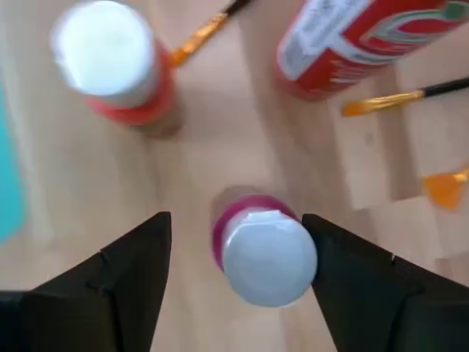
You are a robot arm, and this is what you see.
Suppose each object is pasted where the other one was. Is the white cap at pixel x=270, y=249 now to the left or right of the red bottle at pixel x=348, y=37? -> Right
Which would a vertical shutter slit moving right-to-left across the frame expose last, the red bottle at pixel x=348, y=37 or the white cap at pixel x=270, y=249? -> The white cap
